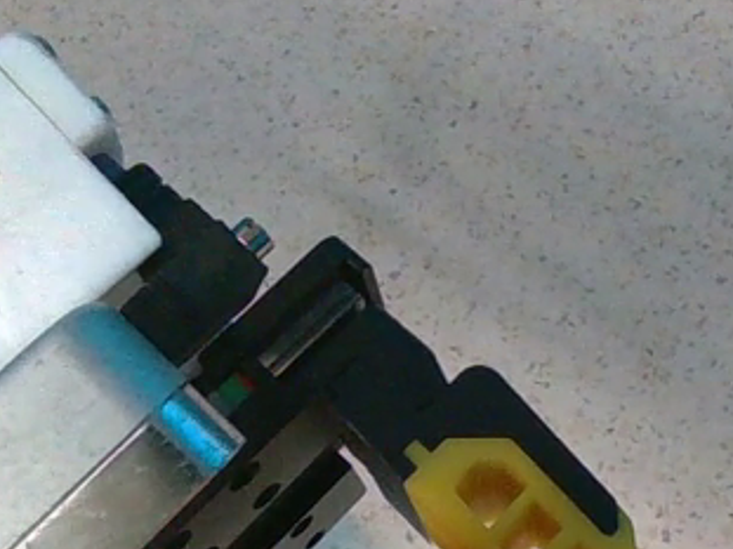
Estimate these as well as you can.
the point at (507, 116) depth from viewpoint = 41cm
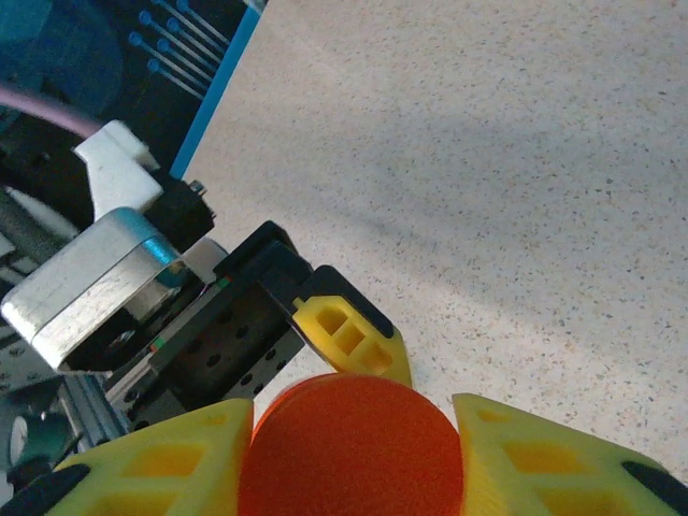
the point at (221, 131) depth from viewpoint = 66cm
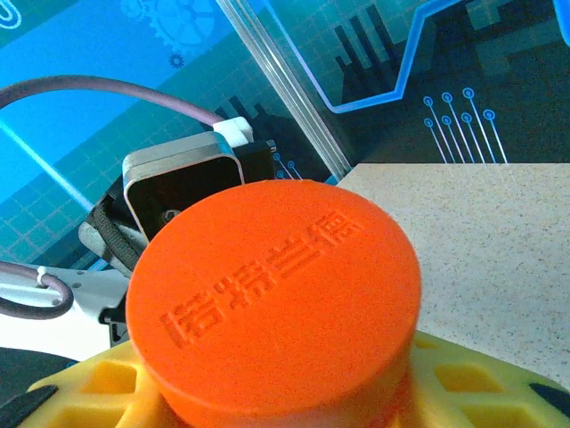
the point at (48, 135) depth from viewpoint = 64cm
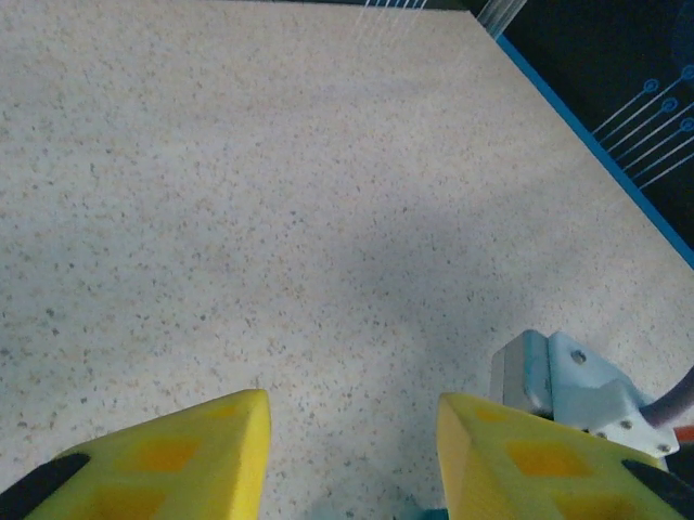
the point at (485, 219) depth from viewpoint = 43cm
